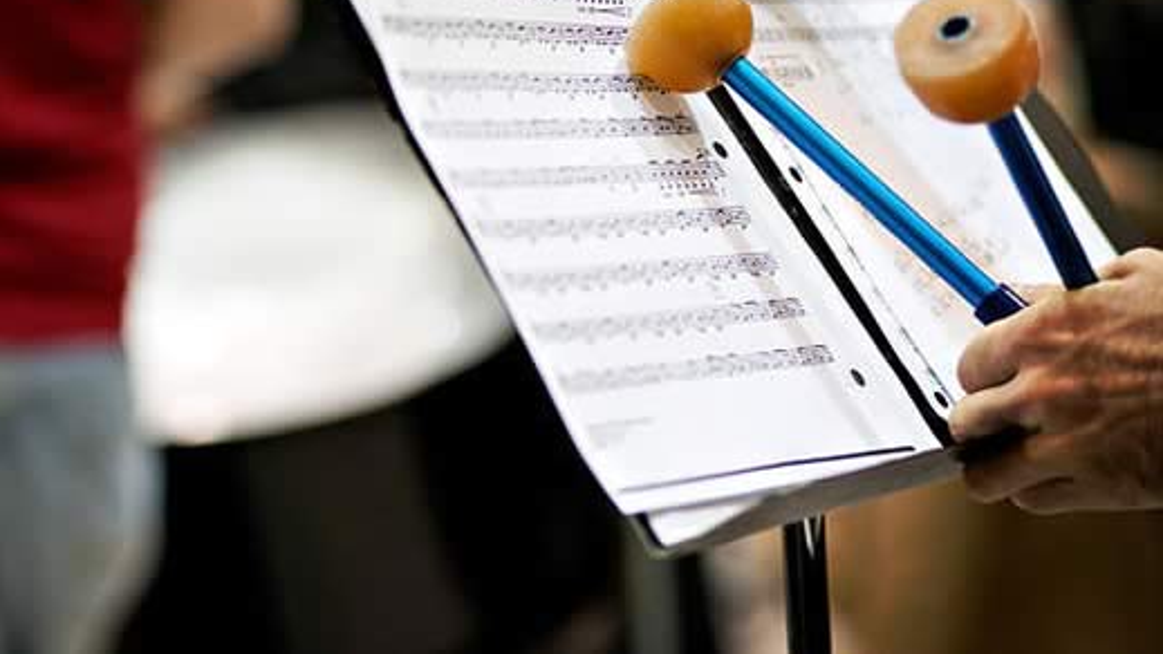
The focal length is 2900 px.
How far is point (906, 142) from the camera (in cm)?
111.6
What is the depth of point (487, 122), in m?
0.970
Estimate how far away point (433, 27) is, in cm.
97.2
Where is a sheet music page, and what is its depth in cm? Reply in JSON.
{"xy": [601, 191], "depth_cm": 98.8}
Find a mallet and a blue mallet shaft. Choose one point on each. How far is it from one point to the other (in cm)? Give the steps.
Mallet: pixel (718, 52), depth ≈ 101.8 cm
Blue mallet shaft: pixel (872, 193), depth ≈ 101.5 cm
Gap across the image ≈ 7.3 cm
Depth gap = 101.8 - 101.5 = 0.3 cm
Distance = sqrt(gap across the image^2 + depth gap^2) = sqrt(7.3^2 + 0.3^2) = 7.3 cm
